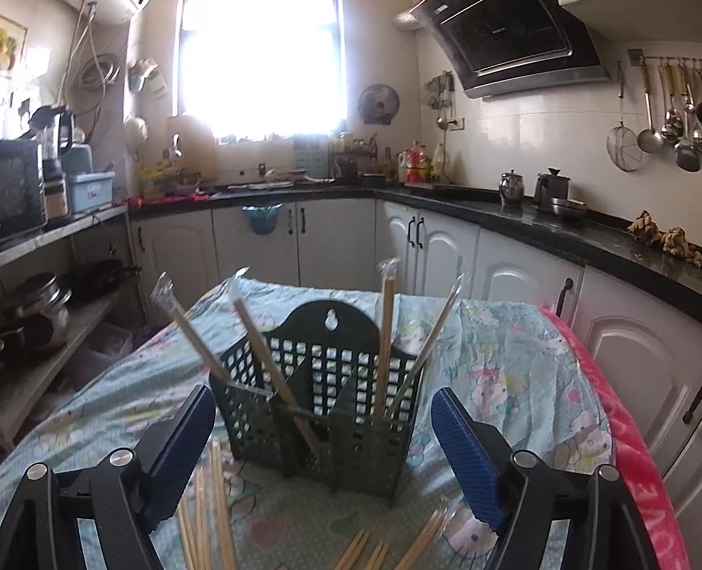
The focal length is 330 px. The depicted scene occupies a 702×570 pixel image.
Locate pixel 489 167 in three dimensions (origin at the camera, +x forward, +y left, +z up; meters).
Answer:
(1.537, -0.732, 0.620)

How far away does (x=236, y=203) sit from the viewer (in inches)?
56.76

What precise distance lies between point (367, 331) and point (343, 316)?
0.025 m

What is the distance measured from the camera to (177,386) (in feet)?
1.300

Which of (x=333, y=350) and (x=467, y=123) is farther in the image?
(x=467, y=123)

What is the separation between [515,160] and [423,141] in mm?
902

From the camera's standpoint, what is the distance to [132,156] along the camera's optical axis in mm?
1518

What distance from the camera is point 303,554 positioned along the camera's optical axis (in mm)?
194

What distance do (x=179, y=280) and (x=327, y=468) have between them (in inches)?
58.68

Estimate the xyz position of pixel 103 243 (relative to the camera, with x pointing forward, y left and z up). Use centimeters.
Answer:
(130.4, 124.2, 23.7)

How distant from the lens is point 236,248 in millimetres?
1513

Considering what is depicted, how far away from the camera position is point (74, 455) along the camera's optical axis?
0.241 m

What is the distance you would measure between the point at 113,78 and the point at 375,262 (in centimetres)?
183.1

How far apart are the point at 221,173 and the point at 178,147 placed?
0.404m

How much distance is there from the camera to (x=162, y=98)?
156.4cm

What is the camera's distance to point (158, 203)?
52.30 inches

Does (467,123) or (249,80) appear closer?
(467,123)

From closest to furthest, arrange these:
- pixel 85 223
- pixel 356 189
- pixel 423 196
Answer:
pixel 85 223 → pixel 423 196 → pixel 356 189

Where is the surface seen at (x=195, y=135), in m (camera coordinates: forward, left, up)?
(1.707, 0.935, 0.942)

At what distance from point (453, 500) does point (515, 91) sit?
1641 mm

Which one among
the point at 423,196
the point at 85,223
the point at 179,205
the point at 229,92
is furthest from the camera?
the point at 229,92

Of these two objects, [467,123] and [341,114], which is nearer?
[467,123]

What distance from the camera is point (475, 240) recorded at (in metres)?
0.940
